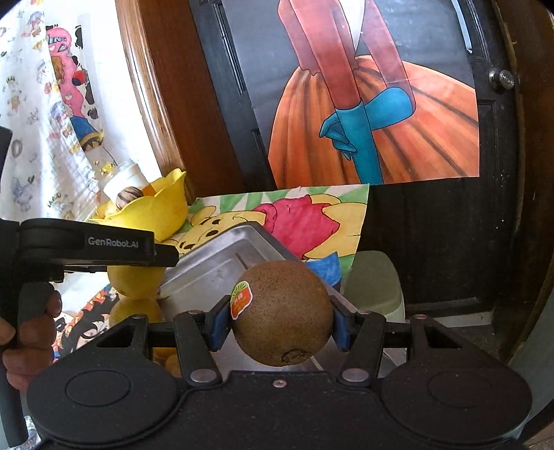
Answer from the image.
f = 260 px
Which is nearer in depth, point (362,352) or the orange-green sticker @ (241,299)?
point (362,352)
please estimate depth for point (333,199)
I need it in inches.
16.0
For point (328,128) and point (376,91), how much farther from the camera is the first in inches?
3.5
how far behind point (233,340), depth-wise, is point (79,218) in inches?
8.4
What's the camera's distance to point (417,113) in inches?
20.5
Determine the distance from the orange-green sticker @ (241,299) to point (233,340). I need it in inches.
3.9
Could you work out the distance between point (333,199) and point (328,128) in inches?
12.1
